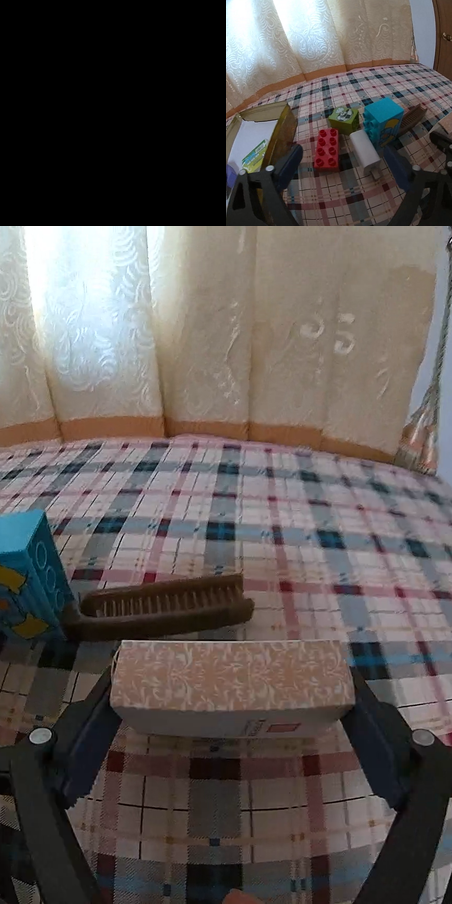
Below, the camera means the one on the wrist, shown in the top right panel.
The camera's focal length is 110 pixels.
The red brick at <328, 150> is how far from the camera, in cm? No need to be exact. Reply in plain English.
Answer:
Estimated at 14 centimetres.
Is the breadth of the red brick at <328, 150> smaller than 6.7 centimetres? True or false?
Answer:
true
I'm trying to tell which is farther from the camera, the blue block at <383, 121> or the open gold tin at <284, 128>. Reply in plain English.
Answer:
The open gold tin is more distant.
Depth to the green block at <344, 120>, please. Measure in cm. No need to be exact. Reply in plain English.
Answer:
16 centimetres.
